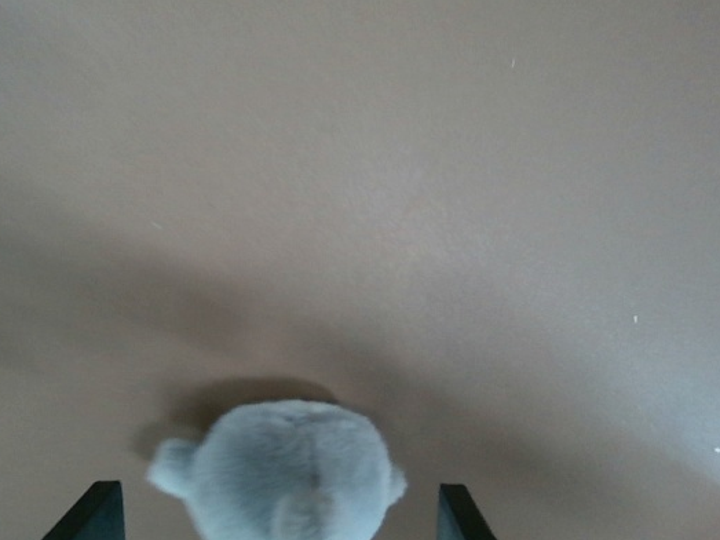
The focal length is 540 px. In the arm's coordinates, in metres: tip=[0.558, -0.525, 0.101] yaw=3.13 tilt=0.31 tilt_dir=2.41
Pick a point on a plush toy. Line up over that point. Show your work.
Plush toy: at (289, 485)
Going straight down, the gripper lands at: (251, 413)
Offset right in the image ≈ 0.010 m
Offset up in the image ≈ -0.019 m
Image right, in the arm's axes = (cos(yaw), sin(yaw)) = (cos(3.13), sin(3.13)) = (-1.000, 0.012)
Image up, in the arm's axes = (-sin(yaw), cos(yaw)) = (-0.012, -1.000)
Move = offset right × image right + offset up × image up = 0.010 × (-1.000, 0.012) + (-0.019) × (-0.012, -1.000) = (-0.010, 0.019) m
Goal = tip + move = (0.558, -0.525) + (-0.010, 0.019) = (0.548, -0.506) m
Length of the move = √((-0.010)² + 0.019²) = 0.021 m
Already lined up (within 0.02 m)? 0.021 ≥ 0.02, so no
